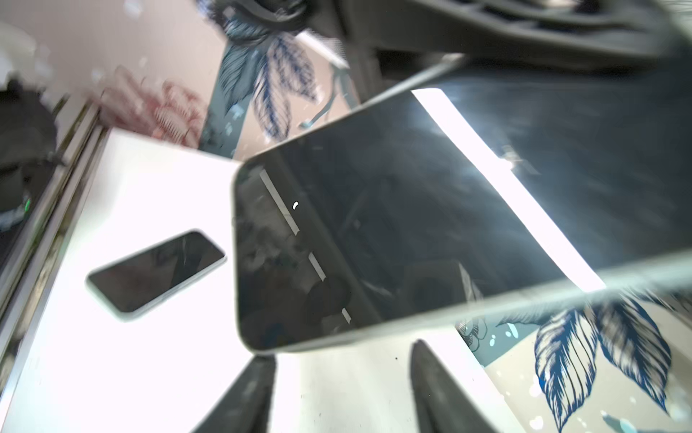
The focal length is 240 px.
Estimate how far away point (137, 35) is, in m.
0.46
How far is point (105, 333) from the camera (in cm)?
26.0
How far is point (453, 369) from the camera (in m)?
0.50
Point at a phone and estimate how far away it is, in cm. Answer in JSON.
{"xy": [138, 281], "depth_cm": 30.2}
